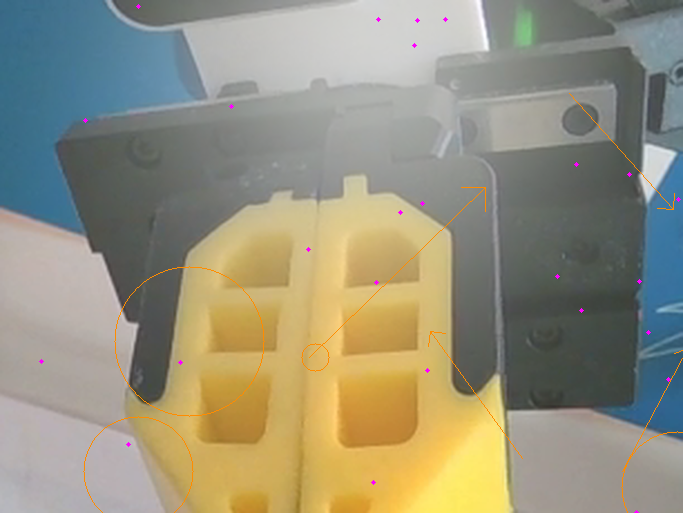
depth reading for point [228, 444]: 109 mm
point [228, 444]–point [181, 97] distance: 589 mm
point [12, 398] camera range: 678 mm
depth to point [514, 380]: 170 mm
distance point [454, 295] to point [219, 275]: 34 mm
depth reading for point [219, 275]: 126 mm
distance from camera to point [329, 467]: 104 mm
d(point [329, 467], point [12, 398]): 637 mm
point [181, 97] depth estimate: 670 mm
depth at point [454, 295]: 116 mm
